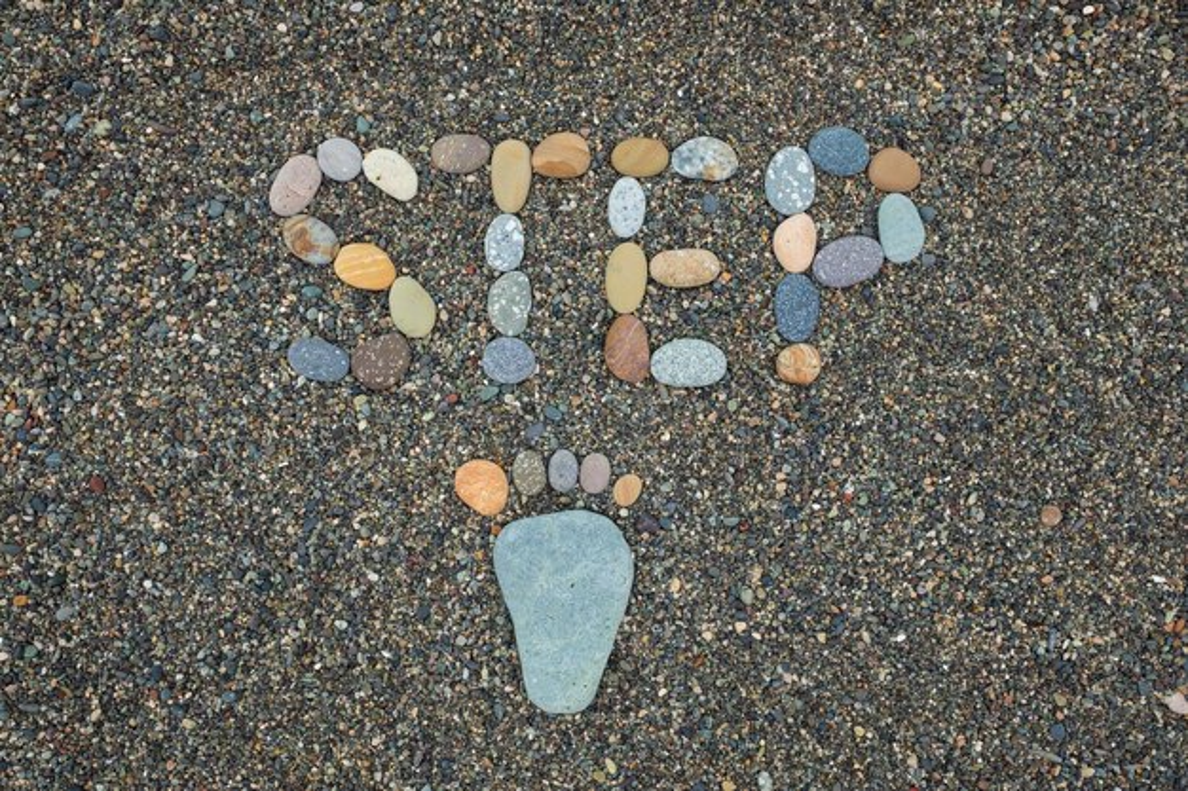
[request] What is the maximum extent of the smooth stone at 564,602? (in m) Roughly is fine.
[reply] 0.13
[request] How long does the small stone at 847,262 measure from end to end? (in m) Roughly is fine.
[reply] 0.05
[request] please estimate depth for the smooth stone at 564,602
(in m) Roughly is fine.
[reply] 0.78
